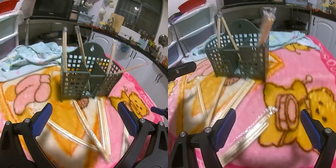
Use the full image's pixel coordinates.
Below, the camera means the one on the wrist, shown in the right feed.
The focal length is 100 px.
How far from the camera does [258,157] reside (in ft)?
0.47

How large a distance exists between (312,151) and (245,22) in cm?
35.2

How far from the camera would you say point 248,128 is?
0.19m

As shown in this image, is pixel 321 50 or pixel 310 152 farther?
pixel 321 50

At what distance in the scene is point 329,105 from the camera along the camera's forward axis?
0.18 meters

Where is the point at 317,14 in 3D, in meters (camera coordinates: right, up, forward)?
(0.819, 0.960, 0.817)

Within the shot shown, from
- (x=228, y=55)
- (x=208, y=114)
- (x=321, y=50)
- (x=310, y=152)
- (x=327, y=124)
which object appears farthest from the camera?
(x=321, y=50)

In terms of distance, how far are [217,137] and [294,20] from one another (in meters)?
1.71

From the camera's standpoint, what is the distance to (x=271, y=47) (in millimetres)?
409

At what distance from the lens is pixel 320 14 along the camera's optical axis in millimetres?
777

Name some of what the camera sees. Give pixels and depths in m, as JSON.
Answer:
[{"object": "caddy", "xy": [239, 57], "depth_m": 0.249}]

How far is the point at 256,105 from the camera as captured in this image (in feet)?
0.74

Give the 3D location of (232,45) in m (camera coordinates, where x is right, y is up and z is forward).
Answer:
(-0.062, 0.115, 0.270)

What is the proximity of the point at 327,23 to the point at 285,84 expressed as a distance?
125.7 centimetres

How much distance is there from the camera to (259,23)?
87.0 centimetres

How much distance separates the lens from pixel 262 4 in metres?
0.64

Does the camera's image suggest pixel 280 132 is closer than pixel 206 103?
Yes

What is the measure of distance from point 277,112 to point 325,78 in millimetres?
191
